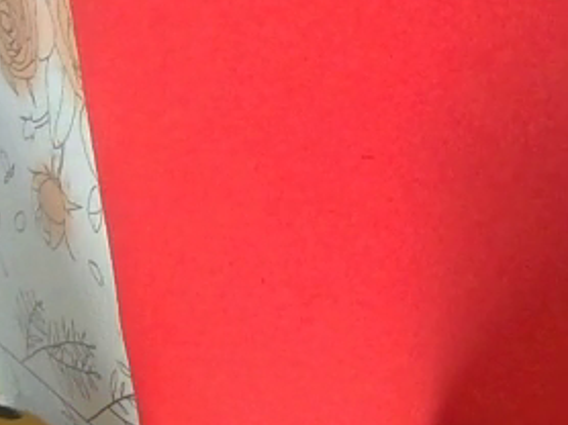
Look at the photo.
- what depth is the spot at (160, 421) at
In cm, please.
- about 15.6 cm
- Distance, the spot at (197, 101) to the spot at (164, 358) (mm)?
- about 52 mm
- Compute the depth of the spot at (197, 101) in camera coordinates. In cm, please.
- about 11.7 cm
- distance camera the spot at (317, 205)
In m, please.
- about 0.099 m
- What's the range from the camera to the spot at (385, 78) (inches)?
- about 3.3 in
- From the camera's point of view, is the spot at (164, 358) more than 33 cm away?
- no
